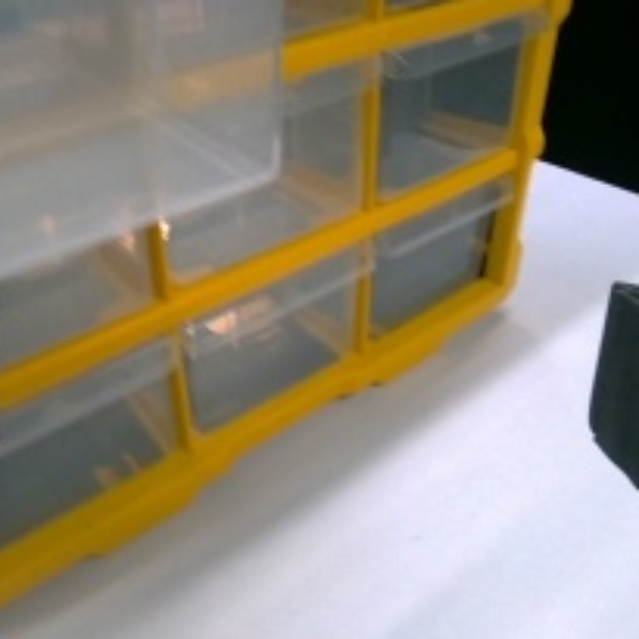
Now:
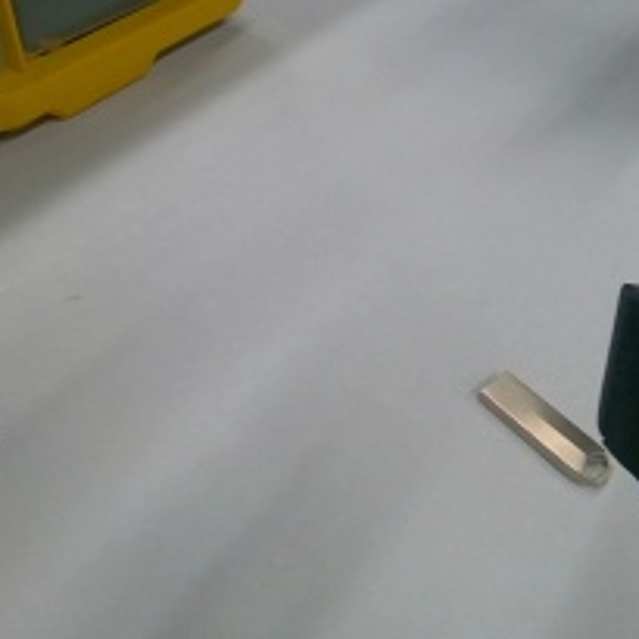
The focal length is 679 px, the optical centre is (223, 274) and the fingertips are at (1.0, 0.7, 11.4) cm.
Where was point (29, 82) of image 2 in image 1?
[367, 362]
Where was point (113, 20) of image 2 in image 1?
[418, 312]
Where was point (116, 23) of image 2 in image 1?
[423, 315]
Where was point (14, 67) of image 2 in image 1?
[357, 350]
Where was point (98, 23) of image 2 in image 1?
[410, 315]
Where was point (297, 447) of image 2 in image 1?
out of view
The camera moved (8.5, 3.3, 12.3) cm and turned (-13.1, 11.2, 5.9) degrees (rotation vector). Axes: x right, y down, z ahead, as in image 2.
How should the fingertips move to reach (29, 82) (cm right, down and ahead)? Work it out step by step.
Match in image 1: (367, 362)
Lens distortion: small
Corrected for the turn = (367, 362) rotated by (13.1, -11.2, -5.9) degrees = (232, 197)
Parallax in x = 232 - 29 = 203 px
Pixels from centre = 232 - 223 = 9 px
Depth = (focal length * move right - pixels from centre * move ahead) / parallax = (679 * 8.5 - 9 * 12.3) / 203 = (5771.5 - 110.7) / 203 = 5660.8 / 203 = 27.9 cm
Right of the camera = (x - centre x) * depth / focal length = (29 - 223) * 27.9 / 679 = -8.0 cm
Down from the camera = (y - centre y) * depth / focal length = (82 - 274) * 27.9 / 679 = -7.9 cm
From the fingertips = (right, down, depth) - fingertips = (-8.0, -7.9, 27.9) - (1.0, 0.7, 11.4) = (-9.0, -8.6, 16.5) cm
Between the fingers? no
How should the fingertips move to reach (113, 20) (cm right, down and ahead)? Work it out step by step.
Match in image 1: (418, 312)
Lens distortion: small
Corrected for the turn = (418, 312) rotated by (13.1, -11.2, -5.9) degrees = (277, 144)
Parallax in x = 277 - 113 = 164 px
Pixels from centre = 277 - 223 = 54 px
Depth = (focal length * move right - pixels from centre * move ahead) / parallax = (679 * 8.5 - 54 * 12.3) / 164 = (5771.5 - 664.2) / 164 = 5107.3 / 164 = 31.1 cm
Right of the camera = (x - centre x) * depth / focal length = (113 - 223) * 31.1 / 679 = -5.0 cm
Down from the camera = (y - centre y) * depth / focal length = (20 - 274) * 31.1 / 679 = -11.6 cm
From the fingertips = (right, down, depth) - fingertips = (-5.0, -11.6, 31.1) - (1.0, 0.7, 11.4) = (-6.0, -12.3, 19.7) cm
Between the fingers? no
